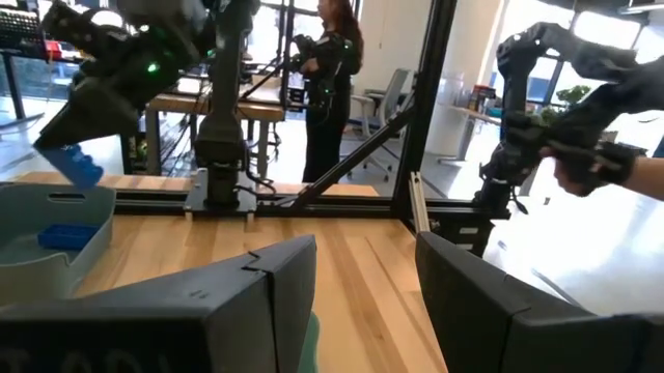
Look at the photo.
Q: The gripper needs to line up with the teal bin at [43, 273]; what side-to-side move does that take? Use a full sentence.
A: The horizontal offset in the image from the tool tip to the teal bin at [43, 273] is 30.6 centimeters to the left.
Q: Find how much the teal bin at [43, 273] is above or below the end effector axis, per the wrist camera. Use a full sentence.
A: In the wrist camera image, the vertical offset of the teal bin at [43, 273] from the gripper's pointing line is 13.8 centimeters down.
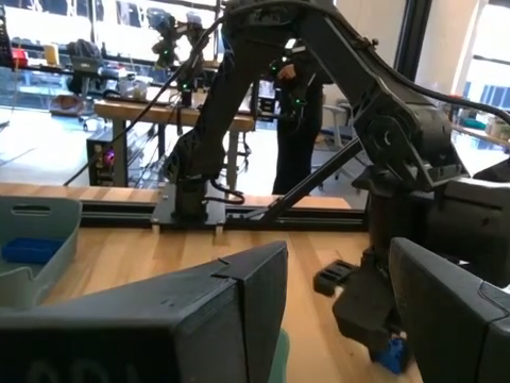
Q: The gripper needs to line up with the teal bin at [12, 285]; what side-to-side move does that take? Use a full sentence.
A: The horizontal offset in the image from the tool tip to the teal bin at [12, 285] is 30.4 centimeters to the left.
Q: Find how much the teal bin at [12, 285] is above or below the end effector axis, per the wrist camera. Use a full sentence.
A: In the wrist camera image, the vertical offset of the teal bin at [12, 285] from the gripper's pointing line is 14.4 centimeters down.
